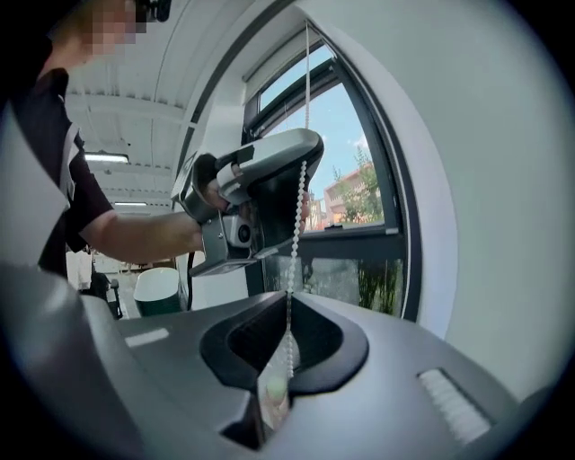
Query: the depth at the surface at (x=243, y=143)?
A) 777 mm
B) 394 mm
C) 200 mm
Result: A) 777 mm
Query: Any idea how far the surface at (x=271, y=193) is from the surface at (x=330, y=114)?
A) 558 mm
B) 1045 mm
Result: A) 558 mm
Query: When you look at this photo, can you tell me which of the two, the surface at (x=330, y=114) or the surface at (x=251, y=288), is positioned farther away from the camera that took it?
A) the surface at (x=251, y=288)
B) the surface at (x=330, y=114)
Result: A) the surface at (x=251, y=288)
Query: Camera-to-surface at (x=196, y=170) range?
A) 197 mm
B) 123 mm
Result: B) 123 mm
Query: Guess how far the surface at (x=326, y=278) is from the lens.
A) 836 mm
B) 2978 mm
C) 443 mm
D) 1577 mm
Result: C) 443 mm
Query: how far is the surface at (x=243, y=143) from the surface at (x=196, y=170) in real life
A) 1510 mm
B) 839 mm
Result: B) 839 mm
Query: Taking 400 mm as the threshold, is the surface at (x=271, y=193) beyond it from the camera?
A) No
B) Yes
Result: A) No
